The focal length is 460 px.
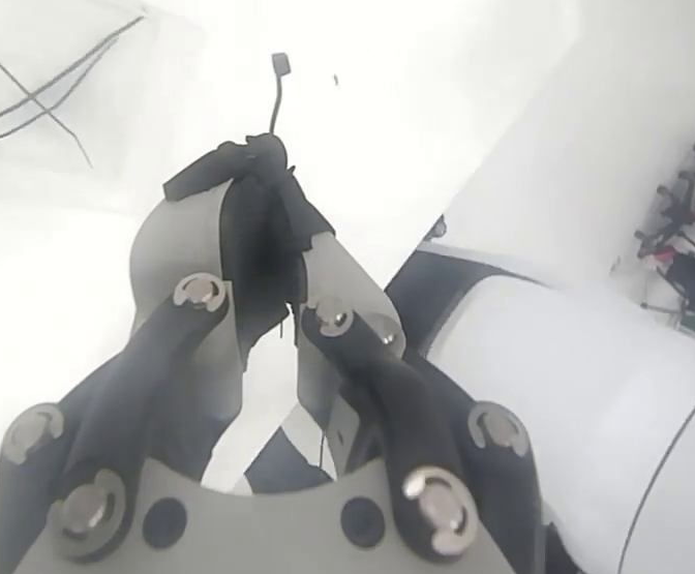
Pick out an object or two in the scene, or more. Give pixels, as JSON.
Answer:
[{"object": "zip tie", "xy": [276, 107]}]

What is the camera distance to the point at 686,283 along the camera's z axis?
3.96 meters

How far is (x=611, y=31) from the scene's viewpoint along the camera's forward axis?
200.2 centimetres

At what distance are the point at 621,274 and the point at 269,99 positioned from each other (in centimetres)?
428.8

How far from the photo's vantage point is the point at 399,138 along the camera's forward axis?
368 millimetres

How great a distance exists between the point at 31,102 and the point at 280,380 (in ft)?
1.00

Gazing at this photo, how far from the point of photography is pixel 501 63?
409 mm

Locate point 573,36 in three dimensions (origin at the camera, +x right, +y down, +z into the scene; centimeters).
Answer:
(22.5, -25.8, 46.7)

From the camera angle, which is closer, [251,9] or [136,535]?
[136,535]

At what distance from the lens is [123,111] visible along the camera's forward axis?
8.33 inches

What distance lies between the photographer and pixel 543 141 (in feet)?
6.83

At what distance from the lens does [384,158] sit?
14.45 inches

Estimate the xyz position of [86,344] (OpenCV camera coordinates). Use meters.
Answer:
(-0.163, 0.034, 0.275)

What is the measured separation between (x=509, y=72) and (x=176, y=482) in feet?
1.51

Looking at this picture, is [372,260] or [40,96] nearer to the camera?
[40,96]

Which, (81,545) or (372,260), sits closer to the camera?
(81,545)

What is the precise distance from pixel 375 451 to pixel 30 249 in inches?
8.79

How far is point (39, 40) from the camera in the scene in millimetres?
170
